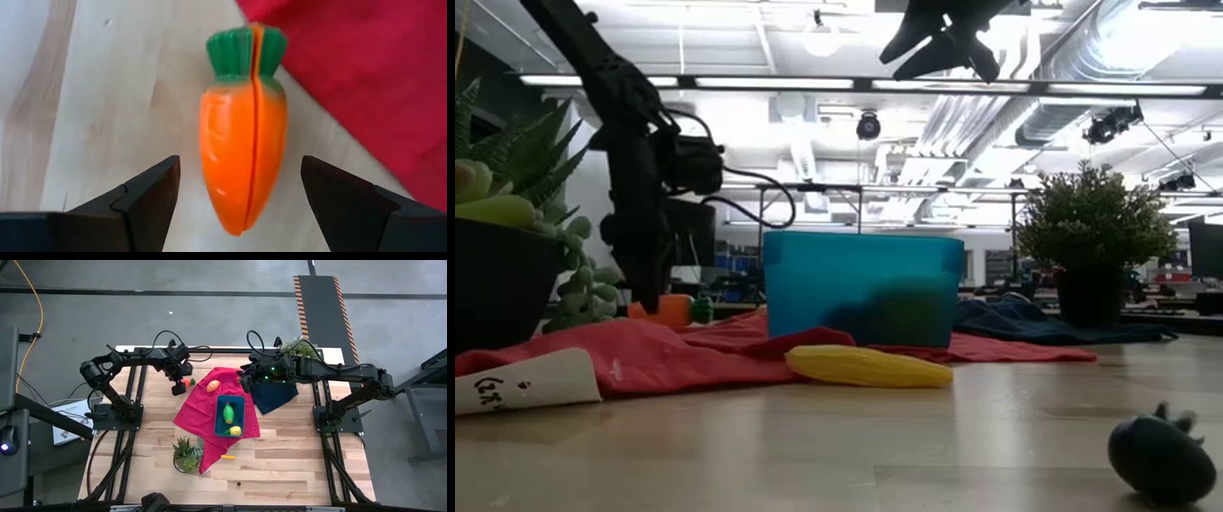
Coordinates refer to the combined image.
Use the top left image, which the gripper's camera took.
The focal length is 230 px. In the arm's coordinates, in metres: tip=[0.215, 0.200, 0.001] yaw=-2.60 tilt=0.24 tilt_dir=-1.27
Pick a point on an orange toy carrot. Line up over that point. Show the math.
Orange toy carrot: at (243, 154)
Spot straight below the gripper: (245, 167)
Gap right in the picture ~ -0.004 m
Gap up in the picture ~ 0.011 m
Picture right, in the arm's axes = (cos(yaw), sin(yaw)) = (cos(-2.60), sin(-2.60)) = (-0.857, -0.516)
Picture up, in the arm's axes = (-sin(yaw), cos(yaw)) = (0.516, -0.857)
Move = gap right * picture right + gap up * picture up = -0.004 * (-0.857, -0.516) + 0.011 * (0.516, -0.857) = (0.009, -0.007) m
Target = tip + move = (0.215, 0.200) + (0.009, -0.007) = (0.224, 0.193) m
Distance to move = sqrt(0.009**2 + (-0.007)**2) = 0.011 m
Already lined up (within 0.02 m)? 0.011 < 0.02, so yes
